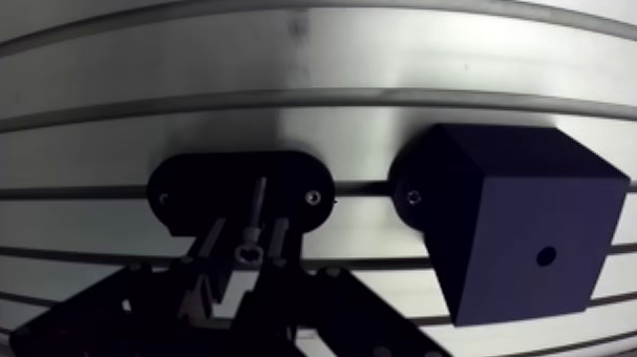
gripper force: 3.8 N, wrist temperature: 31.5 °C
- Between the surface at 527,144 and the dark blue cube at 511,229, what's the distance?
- Approx. 51 mm.
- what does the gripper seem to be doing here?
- handling a bolt
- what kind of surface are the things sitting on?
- a slotted metal surface
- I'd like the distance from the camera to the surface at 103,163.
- Approx. 216 mm.
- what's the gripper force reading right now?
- the gripper force is 3.8 N.
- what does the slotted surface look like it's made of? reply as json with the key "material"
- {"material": "metal"}
